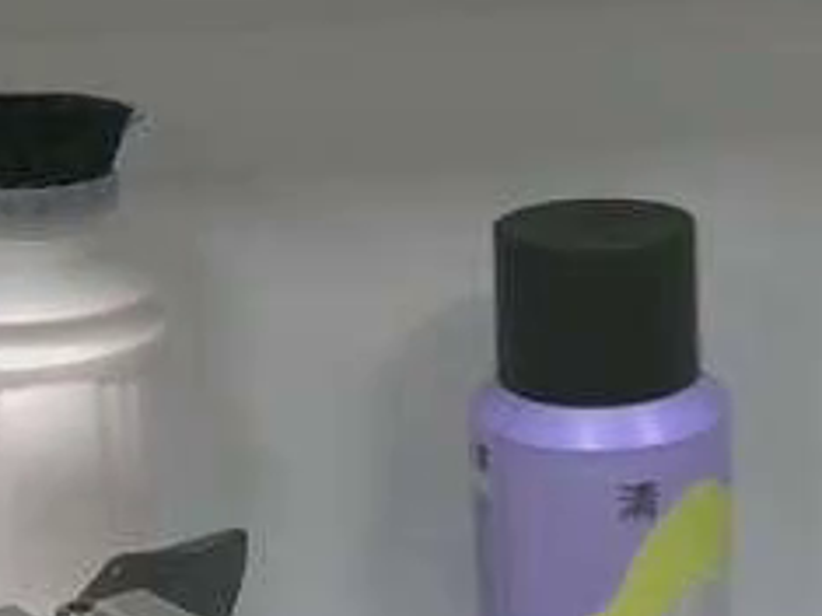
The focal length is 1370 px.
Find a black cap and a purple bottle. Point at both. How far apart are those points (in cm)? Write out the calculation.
Black cap: at (589, 271), depth ≈ 21.3 cm
Purple bottle: at (599, 439), depth ≈ 21.5 cm
Gap in the image plane ≈ 2.6 cm
Depth gap = 21.5 - 21.3 = 0.2 cm
Distance = sqrt(gap in the image plane^2 + depth gap^2) = sqrt(2.6^2 + 0.2^2) = 2.6 cm
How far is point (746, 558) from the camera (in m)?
0.290
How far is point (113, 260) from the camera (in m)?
0.200
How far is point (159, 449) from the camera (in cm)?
20.6
